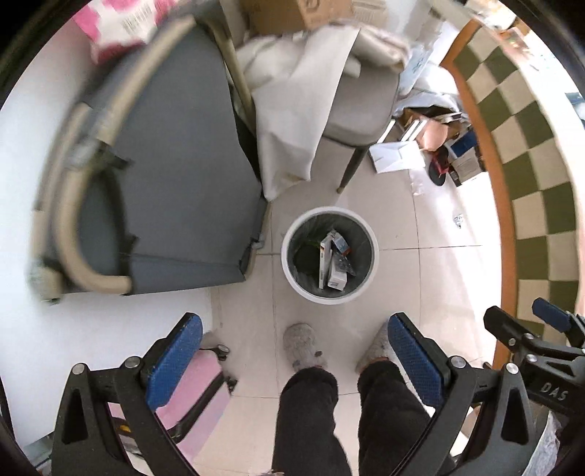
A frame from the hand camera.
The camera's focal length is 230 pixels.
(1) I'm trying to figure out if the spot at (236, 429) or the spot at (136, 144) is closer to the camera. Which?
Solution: the spot at (136, 144)
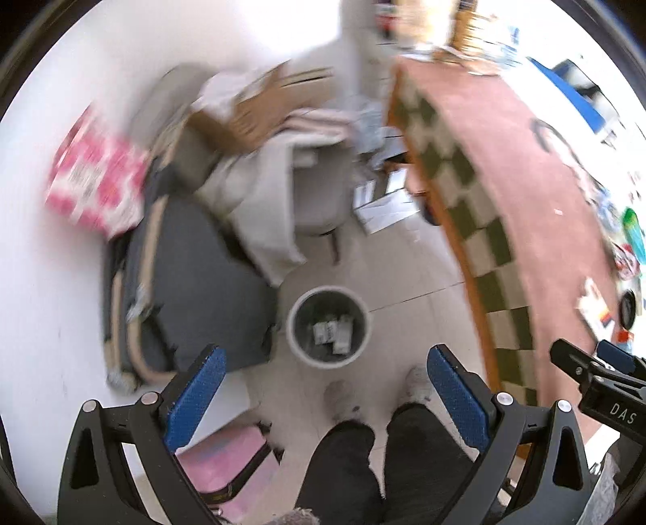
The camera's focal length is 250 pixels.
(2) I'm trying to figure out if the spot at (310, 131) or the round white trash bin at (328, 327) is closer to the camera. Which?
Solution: the spot at (310, 131)
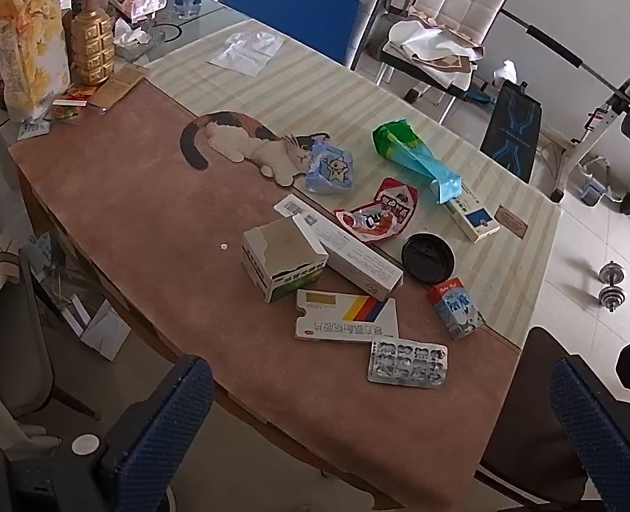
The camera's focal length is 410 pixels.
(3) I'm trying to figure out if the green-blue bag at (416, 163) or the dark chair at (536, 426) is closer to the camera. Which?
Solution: the green-blue bag
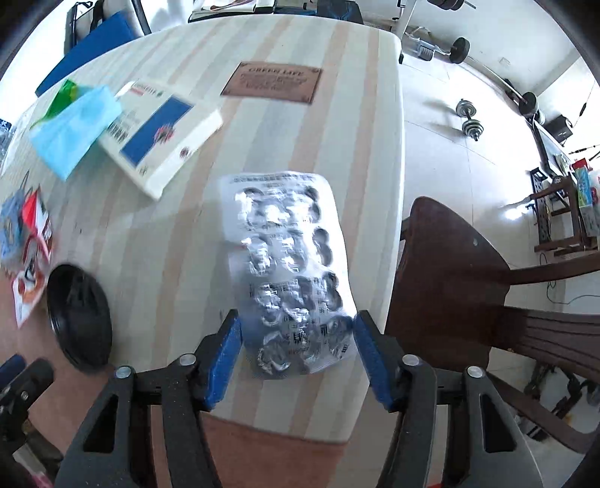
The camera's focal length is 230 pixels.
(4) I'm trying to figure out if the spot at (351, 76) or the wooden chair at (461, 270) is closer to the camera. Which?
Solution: the spot at (351, 76)
